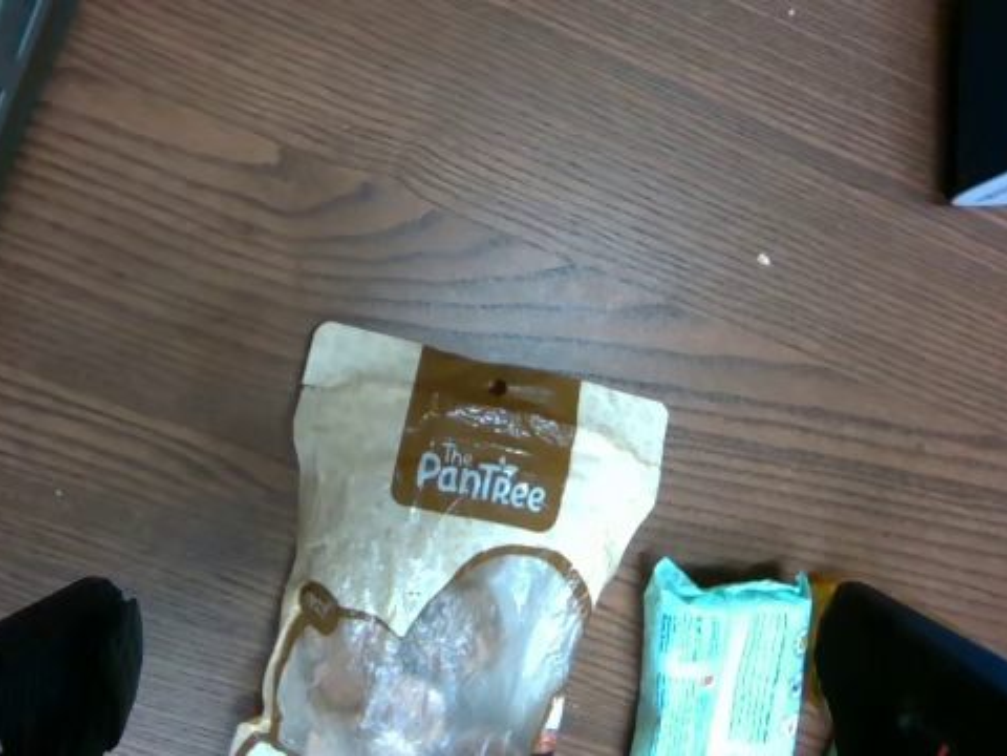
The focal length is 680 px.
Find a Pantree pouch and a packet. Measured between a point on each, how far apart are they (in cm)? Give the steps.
Pantree pouch: pixel (481, 465), depth ~ 27.0 cm
Packet: pixel (729, 633), depth ~ 28.9 cm
Gap across the image ~ 13.0 cm
Depth gap = 28.9 - 27.0 = 1.9 cm
Total distance = sqrt(gap across the image**2 + depth gap**2) = sqrt(13.0**2 + 1.9**2) = 13.1 cm
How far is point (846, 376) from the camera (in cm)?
32.0
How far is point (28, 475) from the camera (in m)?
0.28
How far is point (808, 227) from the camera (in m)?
0.31
